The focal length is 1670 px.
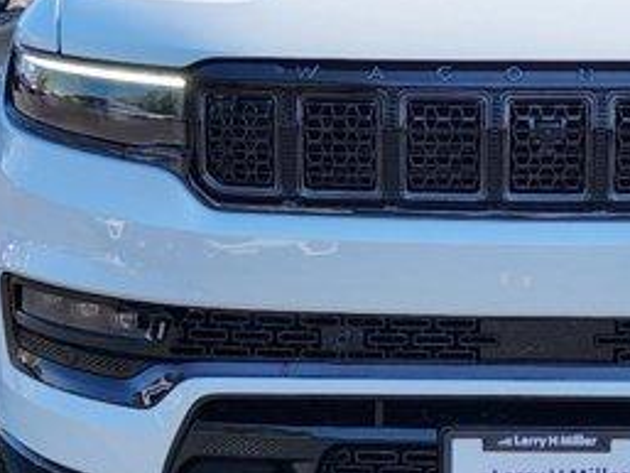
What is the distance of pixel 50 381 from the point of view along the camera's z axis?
2.81 metres

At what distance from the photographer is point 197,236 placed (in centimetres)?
264

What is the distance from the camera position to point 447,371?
8.57 ft

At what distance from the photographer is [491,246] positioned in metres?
2.58

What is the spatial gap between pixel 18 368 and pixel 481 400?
791 mm

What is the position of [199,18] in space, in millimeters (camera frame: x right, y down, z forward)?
(-185, -352, 2709)

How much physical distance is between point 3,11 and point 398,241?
11099mm

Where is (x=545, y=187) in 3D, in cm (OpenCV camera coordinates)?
(37, -8, 264)

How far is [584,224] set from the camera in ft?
8.56

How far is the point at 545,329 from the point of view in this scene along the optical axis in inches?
102

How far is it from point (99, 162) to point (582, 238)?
0.79m

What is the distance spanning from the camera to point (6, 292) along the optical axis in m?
2.86

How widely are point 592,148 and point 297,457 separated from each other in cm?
67

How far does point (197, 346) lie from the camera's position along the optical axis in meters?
2.69

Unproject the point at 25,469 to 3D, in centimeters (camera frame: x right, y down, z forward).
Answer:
(-49, 39, 292)

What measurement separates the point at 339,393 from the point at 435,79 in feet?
1.67

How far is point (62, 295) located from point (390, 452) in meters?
0.59

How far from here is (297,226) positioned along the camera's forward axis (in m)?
2.63
